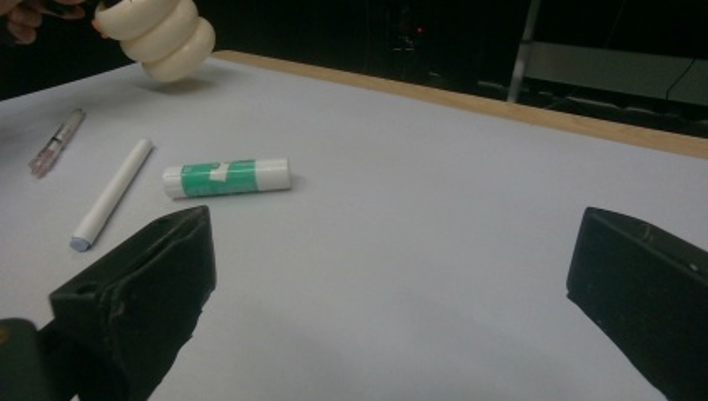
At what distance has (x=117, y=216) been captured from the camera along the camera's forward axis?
0.900 feet

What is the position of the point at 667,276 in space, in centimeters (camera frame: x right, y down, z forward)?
(5.6, 1.4, 6.5)

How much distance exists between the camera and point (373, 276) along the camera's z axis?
0.222 m

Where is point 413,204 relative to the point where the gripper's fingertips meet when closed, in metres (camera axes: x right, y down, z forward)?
(0.037, -0.003, 0.165)

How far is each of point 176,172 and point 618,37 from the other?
177.0 centimetres

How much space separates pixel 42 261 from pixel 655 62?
1.770 metres

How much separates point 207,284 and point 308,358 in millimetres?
117

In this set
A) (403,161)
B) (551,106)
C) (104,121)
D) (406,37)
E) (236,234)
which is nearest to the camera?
(236,234)

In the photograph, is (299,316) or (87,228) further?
(87,228)

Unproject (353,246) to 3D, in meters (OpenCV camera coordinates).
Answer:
(0.000, 0.031, 0.243)

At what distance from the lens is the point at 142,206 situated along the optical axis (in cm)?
28.4

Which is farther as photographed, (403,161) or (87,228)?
(403,161)

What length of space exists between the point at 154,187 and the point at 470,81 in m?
1.792

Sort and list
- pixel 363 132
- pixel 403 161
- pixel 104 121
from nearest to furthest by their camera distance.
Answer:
1. pixel 403 161
2. pixel 363 132
3. pixel 104 121

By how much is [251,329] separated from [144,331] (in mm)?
143

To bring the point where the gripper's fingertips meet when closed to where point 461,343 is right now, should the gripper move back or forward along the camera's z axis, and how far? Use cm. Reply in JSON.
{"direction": "forward", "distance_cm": 7.3}

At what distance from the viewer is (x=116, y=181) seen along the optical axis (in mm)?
294

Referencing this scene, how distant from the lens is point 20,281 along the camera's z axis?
226mm

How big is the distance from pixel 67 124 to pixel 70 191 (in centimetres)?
13.5

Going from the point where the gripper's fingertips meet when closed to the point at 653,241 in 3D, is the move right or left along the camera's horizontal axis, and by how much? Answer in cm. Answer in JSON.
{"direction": "right", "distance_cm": 4.9}

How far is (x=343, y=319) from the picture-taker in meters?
0.199

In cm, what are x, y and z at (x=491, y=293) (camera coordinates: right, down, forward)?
(8.0, 5.4, 21.0)

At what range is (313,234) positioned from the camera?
9.98 inches

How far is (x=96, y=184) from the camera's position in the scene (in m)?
0.311

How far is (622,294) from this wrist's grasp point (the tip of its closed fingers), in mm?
62

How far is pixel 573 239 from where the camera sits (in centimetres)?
24.2
